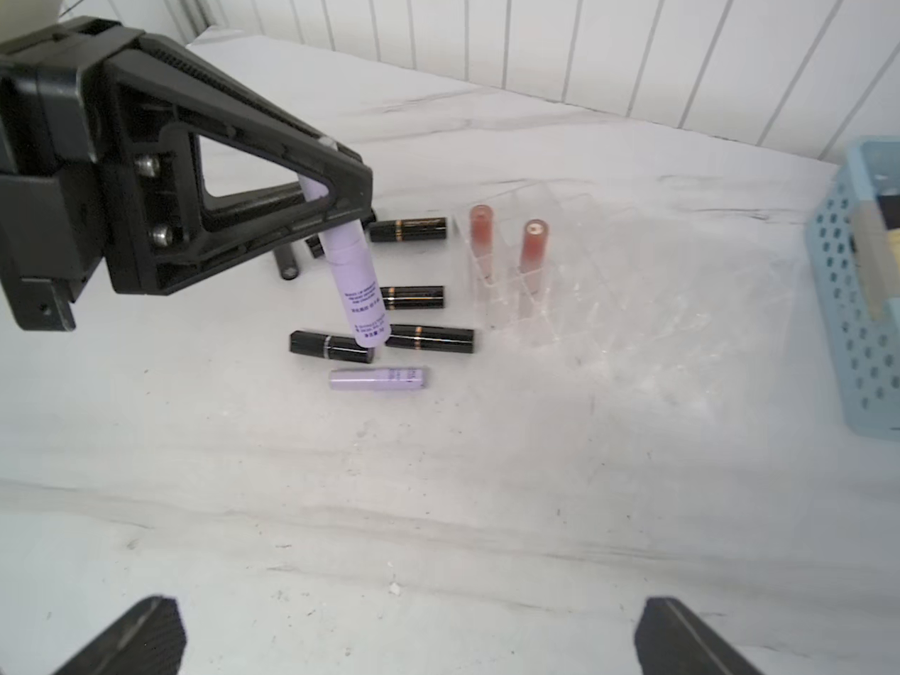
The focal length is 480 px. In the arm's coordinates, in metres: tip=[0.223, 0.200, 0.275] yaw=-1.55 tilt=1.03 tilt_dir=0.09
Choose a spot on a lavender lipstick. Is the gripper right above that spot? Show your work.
Lavender lipstick: at (354, 287)
Going straight down, the gripper lands at: (455, 659)
Offset right in the image ≈ -0.035 m
Offset up in the image ≈ 0.137 m
Image right, in the arm's axes = (cos(yaw), sin(yaw)) = (cos(-1.55), sin(-1.55)) = (0.021, -1.000)
Image up, in the arm's axes = (-sin(yaw), cos(yaw)) = (1.000, 0.021)
Move = offset right * image right + offset up * image up = -0.035 * (0.021, -1.000) + 0.137 * (1.000, 0.021) = (0.136, 0.038) m
Target = tip + move = (0.223, 0.200) + (0.136, 0.038) = (0.359, 0.238) m
Distance to move = sqrt(0.136^2 + 0.038^2) = 0.141 m
Lined up (within 0.02 m)? 0.141 >= 0.02, so no
